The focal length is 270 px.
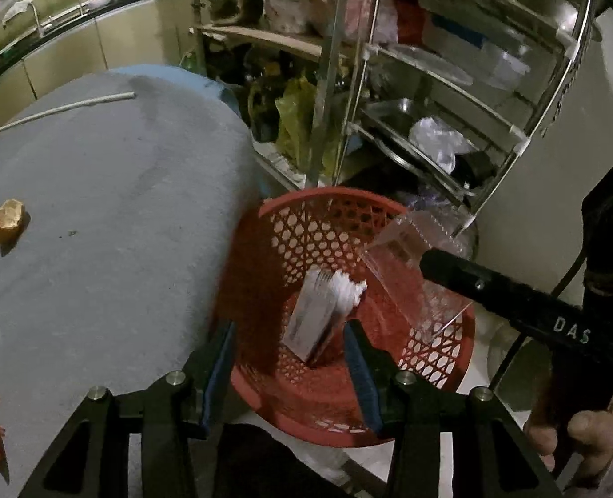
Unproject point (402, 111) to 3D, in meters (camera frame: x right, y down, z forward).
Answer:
(0.243, -0.340, 0.588)

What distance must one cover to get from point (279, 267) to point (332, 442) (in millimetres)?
206

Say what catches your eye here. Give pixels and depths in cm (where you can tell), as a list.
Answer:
- steel rack [444,97]: 67.9 cm
- tap [34,17]
- white stick [66,107]
- red mesh basket [324,423]
- grey-covered table [118,201]: 18.2 cm
- clear box [408,272]

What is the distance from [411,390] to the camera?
0.07 metres

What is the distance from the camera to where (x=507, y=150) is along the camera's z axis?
1.989ft

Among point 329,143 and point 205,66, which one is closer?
point 329,143

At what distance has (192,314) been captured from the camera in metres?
0.14

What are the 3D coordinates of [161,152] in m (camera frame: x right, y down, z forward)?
(-0.131, -0.090, 0.214)

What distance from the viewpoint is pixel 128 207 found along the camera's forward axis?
179mm

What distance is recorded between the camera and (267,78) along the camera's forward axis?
68.5cm

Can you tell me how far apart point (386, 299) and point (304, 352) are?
0.12 meters

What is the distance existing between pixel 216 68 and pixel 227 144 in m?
1.21

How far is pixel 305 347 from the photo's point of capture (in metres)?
0.31

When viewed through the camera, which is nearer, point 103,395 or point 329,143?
point 103,395

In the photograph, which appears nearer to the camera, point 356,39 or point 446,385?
point 446,385

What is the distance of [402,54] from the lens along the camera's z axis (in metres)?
0.37

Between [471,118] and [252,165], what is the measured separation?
764mm

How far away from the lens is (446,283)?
0.14 meters
